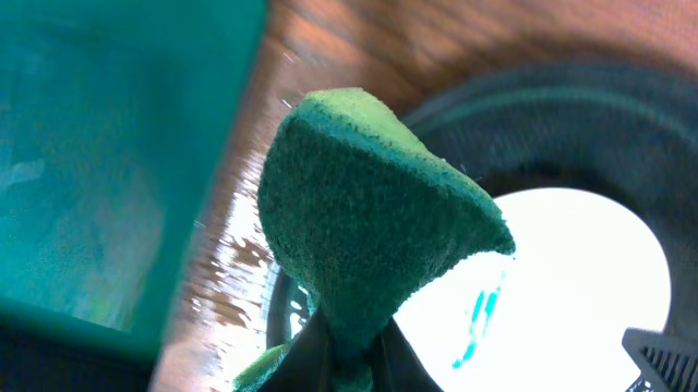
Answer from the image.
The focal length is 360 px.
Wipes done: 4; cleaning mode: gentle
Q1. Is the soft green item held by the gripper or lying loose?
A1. held by the gripper

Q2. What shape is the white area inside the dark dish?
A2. rounded, like an oval

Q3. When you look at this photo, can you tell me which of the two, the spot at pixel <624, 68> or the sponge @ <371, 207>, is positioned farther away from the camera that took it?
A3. spot at pixel <624, 68>

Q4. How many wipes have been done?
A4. 4 wipes have been done.

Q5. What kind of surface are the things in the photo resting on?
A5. They are on a shiny brown surface that looks like wood.

